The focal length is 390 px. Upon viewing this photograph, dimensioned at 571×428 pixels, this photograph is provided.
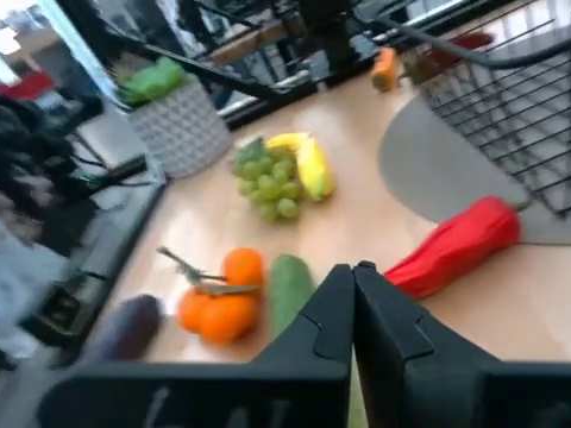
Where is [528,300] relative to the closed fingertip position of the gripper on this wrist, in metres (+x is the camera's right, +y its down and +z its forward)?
(0.121, 0.031, 0.103)

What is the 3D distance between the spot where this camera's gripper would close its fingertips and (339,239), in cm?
23.0

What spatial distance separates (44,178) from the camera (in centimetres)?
71.3

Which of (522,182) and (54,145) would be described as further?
(54,145)

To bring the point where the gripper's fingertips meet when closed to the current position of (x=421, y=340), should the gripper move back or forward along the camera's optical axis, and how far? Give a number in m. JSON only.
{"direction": "back", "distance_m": 0.045}

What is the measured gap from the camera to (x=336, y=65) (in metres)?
0.678

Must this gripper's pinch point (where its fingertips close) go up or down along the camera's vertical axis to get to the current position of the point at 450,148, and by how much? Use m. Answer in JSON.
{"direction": "up", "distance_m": 0.084}

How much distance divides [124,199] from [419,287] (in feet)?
1.940

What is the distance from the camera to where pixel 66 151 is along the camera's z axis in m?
0.743

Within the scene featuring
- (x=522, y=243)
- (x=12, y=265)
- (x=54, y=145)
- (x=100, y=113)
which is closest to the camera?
(x=522, y=243)

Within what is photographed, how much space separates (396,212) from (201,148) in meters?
0.396

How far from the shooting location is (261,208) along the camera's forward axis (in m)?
0.393

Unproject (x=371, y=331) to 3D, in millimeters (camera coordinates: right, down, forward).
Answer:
(18, 24, 78)

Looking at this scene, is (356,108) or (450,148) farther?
(356,108)

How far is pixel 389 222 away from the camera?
32.3cm

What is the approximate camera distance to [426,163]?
36.8 cm

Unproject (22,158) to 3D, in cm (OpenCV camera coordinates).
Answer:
(-41.6, -8.8, 64.3)

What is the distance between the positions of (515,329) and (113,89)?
2.087 feet

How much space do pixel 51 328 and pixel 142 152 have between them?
0.503 m

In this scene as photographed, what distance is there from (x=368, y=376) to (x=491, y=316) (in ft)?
0.551

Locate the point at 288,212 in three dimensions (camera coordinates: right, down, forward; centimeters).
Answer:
(0.4, -0.2, 38.3)

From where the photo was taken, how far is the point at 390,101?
524 millimetres

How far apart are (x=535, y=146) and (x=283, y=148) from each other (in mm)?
280

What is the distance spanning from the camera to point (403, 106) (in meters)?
0.491

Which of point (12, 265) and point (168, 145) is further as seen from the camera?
point (12, 265)

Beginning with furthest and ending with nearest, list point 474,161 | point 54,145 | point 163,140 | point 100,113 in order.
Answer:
1. point 100,113
2. point 54,145
3. point 163,140
4. point 474,161

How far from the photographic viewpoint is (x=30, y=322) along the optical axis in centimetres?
38.0
